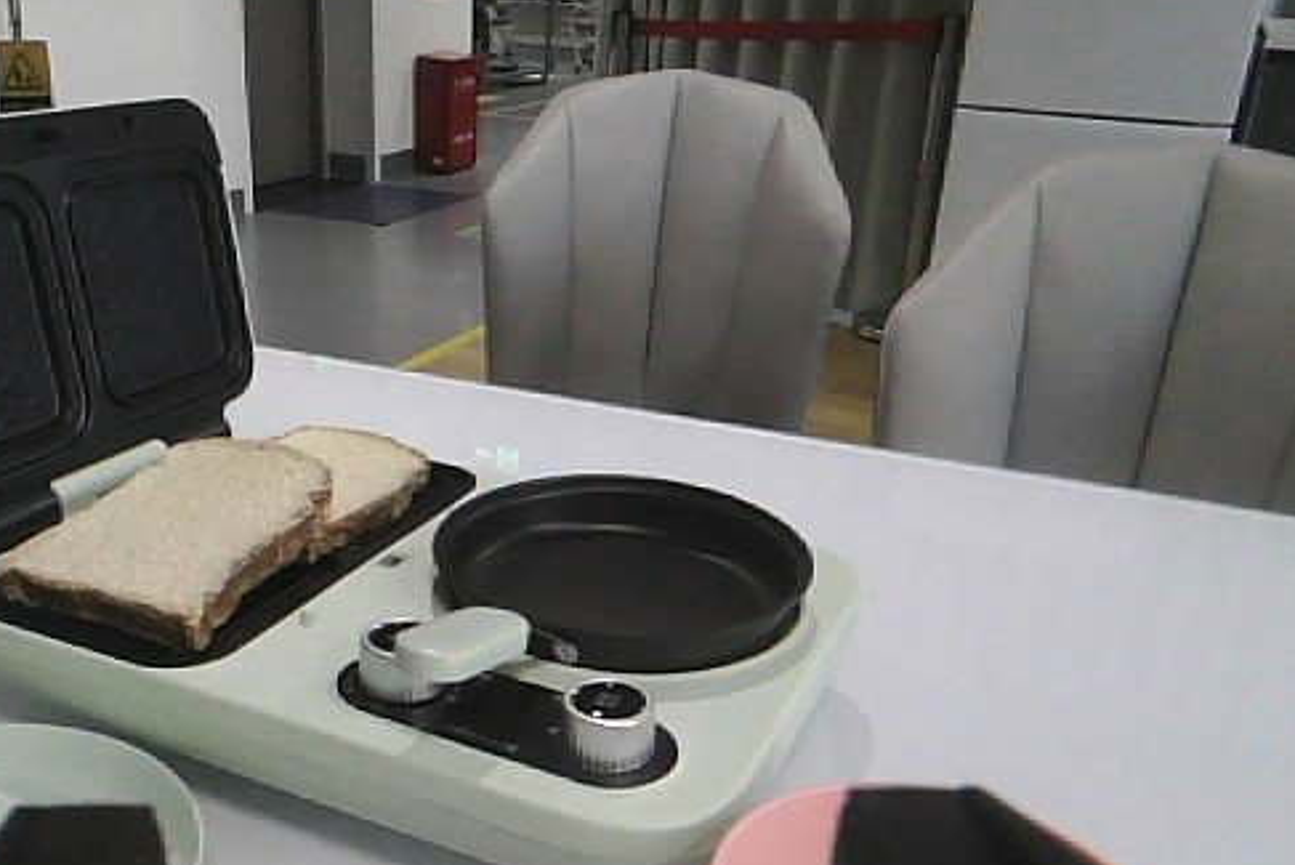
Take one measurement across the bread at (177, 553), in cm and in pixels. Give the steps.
True size ≈ 13.2 cm
Opposite edges: (80, 616), (321, 463)
Apparent size = √((321 - 80)² + (616 - 463)²) = 285 px
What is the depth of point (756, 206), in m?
1.74
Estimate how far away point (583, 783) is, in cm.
43.9
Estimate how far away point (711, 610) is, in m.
0.56
